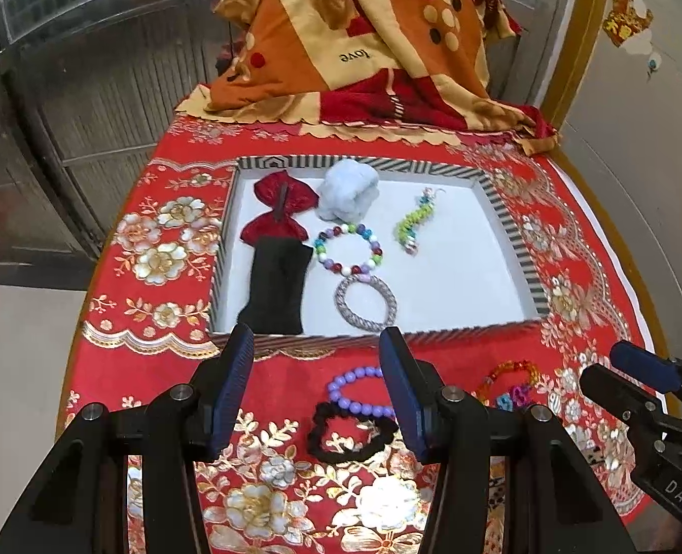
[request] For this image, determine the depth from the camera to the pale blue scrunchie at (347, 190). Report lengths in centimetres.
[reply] 31.9cm
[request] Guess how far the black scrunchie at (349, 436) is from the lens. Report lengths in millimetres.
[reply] 231mm
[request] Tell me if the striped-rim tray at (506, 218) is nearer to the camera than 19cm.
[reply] Nope
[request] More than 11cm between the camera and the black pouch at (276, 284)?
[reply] Yep
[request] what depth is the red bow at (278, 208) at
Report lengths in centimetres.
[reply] 32.6cm
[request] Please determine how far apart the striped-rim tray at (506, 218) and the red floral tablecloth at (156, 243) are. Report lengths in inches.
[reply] 16.6in
